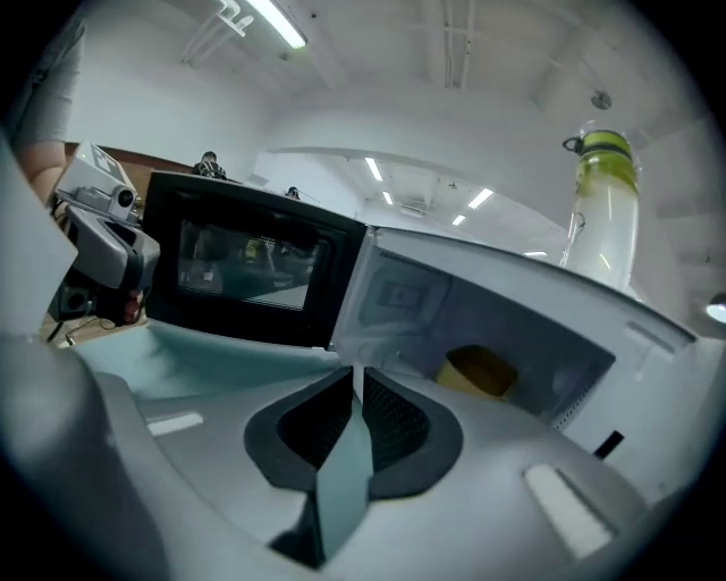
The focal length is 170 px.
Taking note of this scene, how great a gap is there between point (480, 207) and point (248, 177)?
5.047m

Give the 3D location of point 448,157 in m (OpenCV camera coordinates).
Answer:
(1.098, -1.552, 1.666)

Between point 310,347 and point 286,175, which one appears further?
point 286,175

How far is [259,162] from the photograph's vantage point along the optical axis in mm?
2574

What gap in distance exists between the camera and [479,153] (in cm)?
152.8

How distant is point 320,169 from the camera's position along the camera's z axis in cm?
376.9

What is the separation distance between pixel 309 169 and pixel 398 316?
442.3 centimetres

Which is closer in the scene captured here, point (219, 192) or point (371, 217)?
point (219, 192)

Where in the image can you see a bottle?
(601, 209)

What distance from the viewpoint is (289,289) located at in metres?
0.259

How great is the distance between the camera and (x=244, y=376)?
7.50 inches

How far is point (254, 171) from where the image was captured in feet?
8.541

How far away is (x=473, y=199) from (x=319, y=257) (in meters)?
4.546

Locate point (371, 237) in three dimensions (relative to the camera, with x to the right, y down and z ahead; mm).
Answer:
(20, -69, 245)

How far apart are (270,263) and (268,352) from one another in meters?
0.140

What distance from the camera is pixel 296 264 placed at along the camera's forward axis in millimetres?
251

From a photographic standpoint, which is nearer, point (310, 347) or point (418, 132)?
point (310, 347)

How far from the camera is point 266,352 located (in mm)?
247

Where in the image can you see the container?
[483,372]
